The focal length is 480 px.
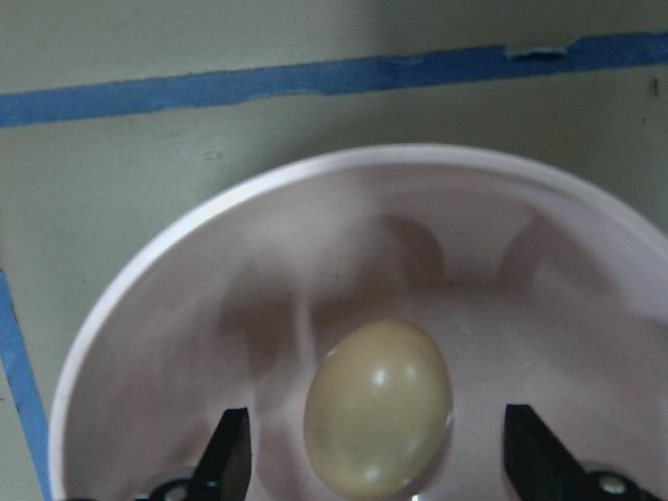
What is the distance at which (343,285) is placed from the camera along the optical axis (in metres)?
0.16

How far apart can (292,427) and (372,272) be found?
6.2 cm

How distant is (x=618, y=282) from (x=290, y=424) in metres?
0.11

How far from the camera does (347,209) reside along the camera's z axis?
0.14m

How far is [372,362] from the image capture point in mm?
140

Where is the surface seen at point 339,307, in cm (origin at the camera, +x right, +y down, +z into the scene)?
(0.1, 1.8, 16.2)

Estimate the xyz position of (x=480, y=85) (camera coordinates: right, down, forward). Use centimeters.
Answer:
(4.5, -5.2, 15.1)

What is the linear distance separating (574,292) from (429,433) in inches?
2.25

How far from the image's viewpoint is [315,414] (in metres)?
0.15

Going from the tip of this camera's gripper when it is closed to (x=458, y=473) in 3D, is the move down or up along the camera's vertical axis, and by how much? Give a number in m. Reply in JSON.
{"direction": "down", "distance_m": 0.019}

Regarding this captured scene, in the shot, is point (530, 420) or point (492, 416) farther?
point (492, 416)

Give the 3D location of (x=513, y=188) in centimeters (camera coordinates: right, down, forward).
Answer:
(3.6, -1.3, 9.8)

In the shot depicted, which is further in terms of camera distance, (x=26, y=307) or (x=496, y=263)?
(x=26, y=307)

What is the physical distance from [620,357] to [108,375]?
12.7 cm

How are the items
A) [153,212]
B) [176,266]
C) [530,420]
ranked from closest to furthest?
[176,266] < [530,420] < [153,212]

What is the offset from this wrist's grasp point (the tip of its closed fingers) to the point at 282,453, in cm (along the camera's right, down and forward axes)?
(-3.1, 1.3, 0.8)

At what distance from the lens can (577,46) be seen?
0.15 metres

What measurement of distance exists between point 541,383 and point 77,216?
15.9 centimetres

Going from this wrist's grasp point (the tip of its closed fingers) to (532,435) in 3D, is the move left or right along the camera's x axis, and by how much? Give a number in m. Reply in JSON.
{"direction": "right", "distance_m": 0.041}

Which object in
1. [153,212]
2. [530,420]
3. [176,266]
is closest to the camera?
[176,266]

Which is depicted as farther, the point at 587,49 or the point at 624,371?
the point at 587,49

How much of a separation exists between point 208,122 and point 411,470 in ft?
0.40

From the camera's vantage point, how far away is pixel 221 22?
0.474 ft

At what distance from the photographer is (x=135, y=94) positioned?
149 millimetres

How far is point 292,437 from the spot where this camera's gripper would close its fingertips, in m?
0.03

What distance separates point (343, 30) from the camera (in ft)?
0.48

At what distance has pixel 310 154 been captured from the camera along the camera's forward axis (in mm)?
155
